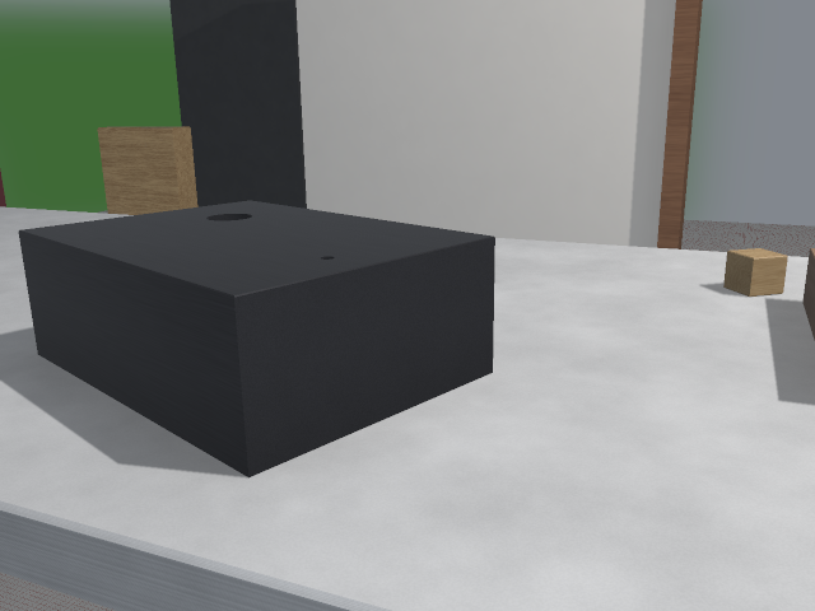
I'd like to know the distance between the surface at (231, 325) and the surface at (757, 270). approximately 37.2 cm
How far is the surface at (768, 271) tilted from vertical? approximately 0°
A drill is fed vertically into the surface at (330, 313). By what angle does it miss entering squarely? approximately 90°
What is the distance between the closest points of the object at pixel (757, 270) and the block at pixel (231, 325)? approximately 22.5 cm
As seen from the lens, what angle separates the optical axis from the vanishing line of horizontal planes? approximately 16°
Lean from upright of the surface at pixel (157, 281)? approximately 0°
